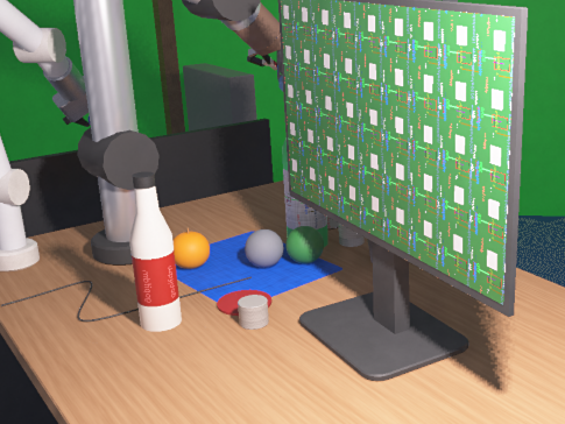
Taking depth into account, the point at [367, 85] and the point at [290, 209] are 1.5 ft apart.
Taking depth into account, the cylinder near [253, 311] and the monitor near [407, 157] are 1.1 ft apart.
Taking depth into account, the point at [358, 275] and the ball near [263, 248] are 0.5 ft apart.
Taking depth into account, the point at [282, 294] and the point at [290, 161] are 0.7 ft apart.
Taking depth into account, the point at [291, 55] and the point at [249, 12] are 0.8 ft apart.
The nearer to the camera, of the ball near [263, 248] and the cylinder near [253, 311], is the cylinder.
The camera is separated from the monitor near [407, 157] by 3.1 ft.
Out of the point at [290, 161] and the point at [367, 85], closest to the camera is the point at [367, 85].
